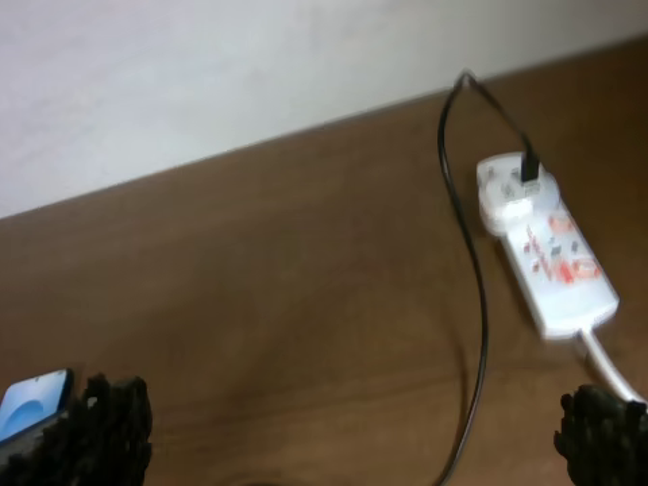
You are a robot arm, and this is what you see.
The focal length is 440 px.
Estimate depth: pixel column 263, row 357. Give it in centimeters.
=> about 43.1 cm
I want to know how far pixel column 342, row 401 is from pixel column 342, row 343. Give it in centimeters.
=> about 5.5 cm
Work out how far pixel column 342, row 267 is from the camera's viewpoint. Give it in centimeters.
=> about 47.0 cm
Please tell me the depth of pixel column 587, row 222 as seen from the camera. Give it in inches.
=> about 16.4 in
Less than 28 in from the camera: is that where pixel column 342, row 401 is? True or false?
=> true
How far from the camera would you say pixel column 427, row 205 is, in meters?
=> about 0.489 m
